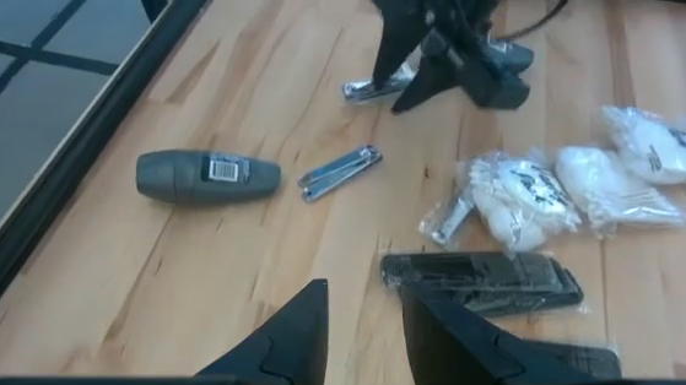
The Euclidean distance from the gripper fingertips to the white plastic-wrapped packet at [669, 153] is 34.3 cm.
